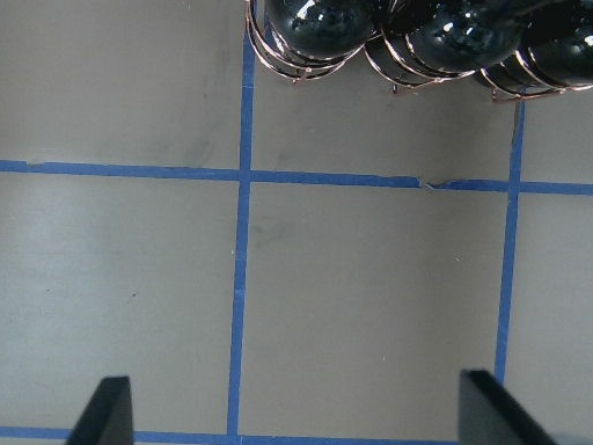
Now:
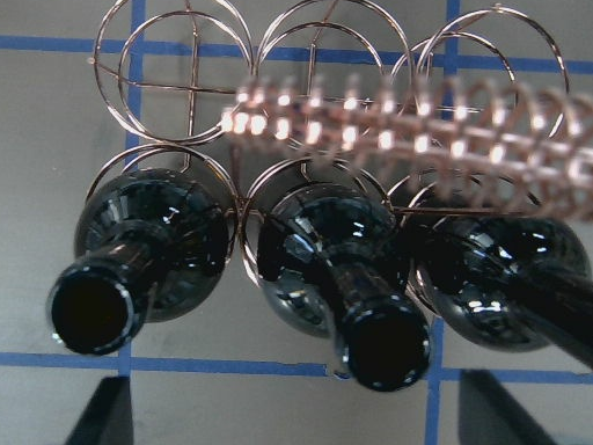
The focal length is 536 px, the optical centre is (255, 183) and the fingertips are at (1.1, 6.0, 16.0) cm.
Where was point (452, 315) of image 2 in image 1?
[569, 58]
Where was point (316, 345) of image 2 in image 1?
[413, 159]
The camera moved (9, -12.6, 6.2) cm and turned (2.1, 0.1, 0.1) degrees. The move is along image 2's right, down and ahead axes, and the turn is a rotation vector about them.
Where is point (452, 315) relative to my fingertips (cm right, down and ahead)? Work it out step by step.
In image 1: (569, 58)
Lens distortion: small
Without the rotation = (569, 58) rotated by (-2.1, -0.1, -0.1) degrees = (565, 78)
Shift in y = 78 - 315 = -237 px
Pixels from centre = 78 - 183 = -105 px
Depth = (focal length · move down - pixels from centre · move ahead) / shift = (536 · (-12.6) - (-105) · 6.2) / (-237) = (-6753.6 - (-651)) / (-237) = -6102.6 / (-237) = 25.7 cm
Right of the camera = (x - centre x) · depth / focal length = (452 - 255) · 25.7 / 536 = 9.4 cm
Down from the camera = (y - centre y) · depth / focal length = (315 - 183) · 25.7 / 536 = 6.3 cm
Offset = (right, down, depth) - fingertips = (9.4, 6.3, 25.7) - (1.1, 6.0, 16.0) = (8.3, 0.3, 9.7) cm
Is that point where the fingertips would close? no
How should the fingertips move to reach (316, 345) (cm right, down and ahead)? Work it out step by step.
In image 1: (413, 159)
Lens distortion: small
Without the rotation = (413, 159) rotated by (-2.1, -0.1, -0.1) degrees = (412, 178)
Shift in y = 178 - 345 = -167 px
Pixels from centre = 178 - 183 = -5 px
Depth = (focal length · move down - pixels from centre · move ahead) / shift = (536 · (-12.6) - (-5) · 6.2) / (-167) = (-6753.6 - (-31)) / (-167) = -6722.6 / (-167) = 40.3 cm
Right of the camera = (x - centre x) · depth / focal length = (316 - 255) · 40.3 / 536 = 4.6 cm
Down from the camera = (y - centre y) · depth / focal length = (345 - 183) · 40.3 / 536 = 12.2 cm
Offset = (right, down, depth) - fingertips = (4.6, 12.2, 40.3) - (1.1, 6.0, 16.0) = (3.5, 6.2, 24.3) cm
Is that point where the fingertips would close? no
